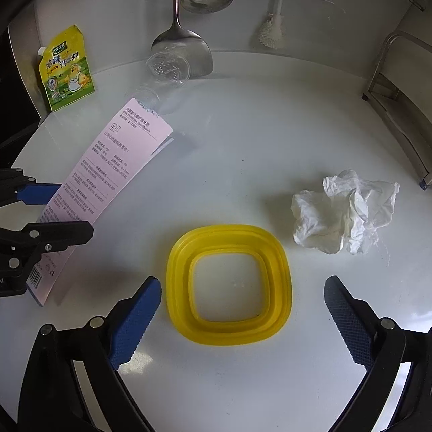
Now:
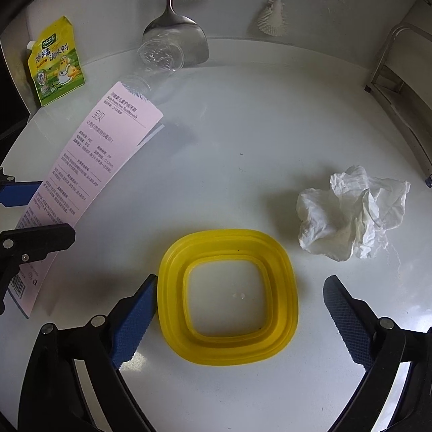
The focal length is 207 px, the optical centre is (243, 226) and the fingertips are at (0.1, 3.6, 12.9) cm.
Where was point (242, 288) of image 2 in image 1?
[241, 278]
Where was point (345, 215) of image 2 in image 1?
[336, 214]
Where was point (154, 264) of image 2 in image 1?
[163, 256]
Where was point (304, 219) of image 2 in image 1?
[297, 216]
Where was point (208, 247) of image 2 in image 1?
[211, 241]
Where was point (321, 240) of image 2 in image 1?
[314, 236]
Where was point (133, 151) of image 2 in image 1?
[147, 160]
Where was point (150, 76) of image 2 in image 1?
[159, 87]
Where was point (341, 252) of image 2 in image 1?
[332, 246]
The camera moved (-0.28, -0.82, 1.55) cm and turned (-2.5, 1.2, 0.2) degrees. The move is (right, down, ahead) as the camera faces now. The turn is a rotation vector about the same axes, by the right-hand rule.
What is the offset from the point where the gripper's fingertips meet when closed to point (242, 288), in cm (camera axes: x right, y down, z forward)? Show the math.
In image 1: (241, 278)
Lens distortion: small
Without the rotation = (241, 278) rotated by (2.5, -1.2, -0.2) degrees = (237, 269)
Shift in y = 269 − 288 = -19 px
Pixels from centre = 269 − 226 = 43 px
Depth = (focal length × move down − pixels from centre × move ahead) / shift = (207 × (-0.82) − 43 × 1.55) / (-19) = (-169.74 − 66.65) / (-19) = -236.39 / (-19) = 12.4 cm
Right of the camera ≈ -0.1 cm
Down from the camera ≈ 3.9 cm
From the fingertips = (right, down, depth) − fingertips = (-0.1, 3.9, 12.4) − (0.1, 3.6, 12.9) = (-0.2, 0.3, -0.5) cm
Between the fingers? yes
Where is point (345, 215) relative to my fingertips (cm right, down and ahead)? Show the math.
In image 1: (336, 214)
Lens distortion: too large to triangulate
Depth by eye ≈ 11.7 cm
Right of the camera ≈ 6.3 cm
Down from the camera ≈ -0.7 cm
From the fingertips = (right, down, depth) − fingertips = (6.3, -0.7, 11.7) − (0.1, 3.6, 12.9) = (6.2, -4.3, -1.2) cm
Between the fingers? no
